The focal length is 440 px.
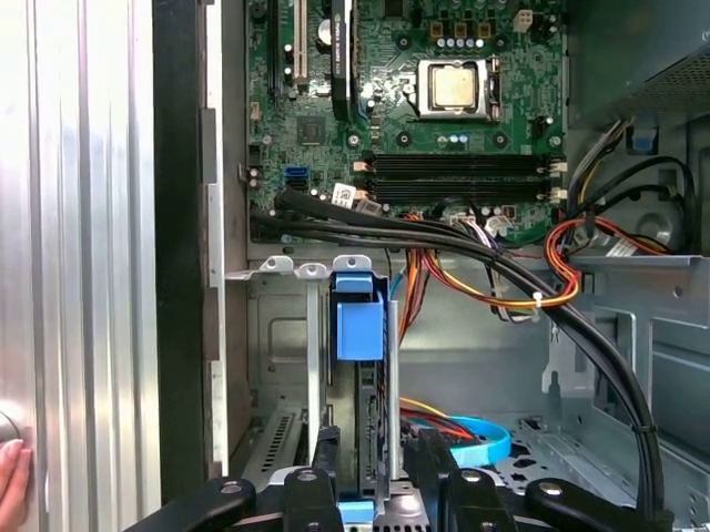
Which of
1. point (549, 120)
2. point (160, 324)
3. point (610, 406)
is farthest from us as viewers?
point (549, 120)

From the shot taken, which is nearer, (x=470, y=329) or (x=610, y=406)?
(x=610, y=406)

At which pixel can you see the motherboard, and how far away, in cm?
[444,132], 33.9 cm

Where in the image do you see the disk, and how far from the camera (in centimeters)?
(359,328), 20.0 centimeters

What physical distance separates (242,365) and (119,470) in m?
0.150

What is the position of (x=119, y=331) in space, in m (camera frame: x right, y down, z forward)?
(-0.191, 0.049, 0.353)

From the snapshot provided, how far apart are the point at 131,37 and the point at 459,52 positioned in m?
0.262

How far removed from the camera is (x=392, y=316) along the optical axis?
0.688ft

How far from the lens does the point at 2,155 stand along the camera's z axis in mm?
347

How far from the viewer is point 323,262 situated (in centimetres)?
34.2

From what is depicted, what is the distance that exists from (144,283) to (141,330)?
0.039 metres

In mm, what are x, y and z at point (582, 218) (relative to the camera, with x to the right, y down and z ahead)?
(160, -37, 306)

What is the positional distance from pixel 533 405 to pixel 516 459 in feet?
0.244

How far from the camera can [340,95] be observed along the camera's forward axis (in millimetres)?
271

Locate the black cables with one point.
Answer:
(466, 238)

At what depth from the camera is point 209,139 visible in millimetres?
184

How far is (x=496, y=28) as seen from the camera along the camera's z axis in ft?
1.113

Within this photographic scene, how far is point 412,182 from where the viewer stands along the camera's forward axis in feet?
1.092

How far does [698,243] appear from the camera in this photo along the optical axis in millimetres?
341

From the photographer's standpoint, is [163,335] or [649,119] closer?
[163,335]
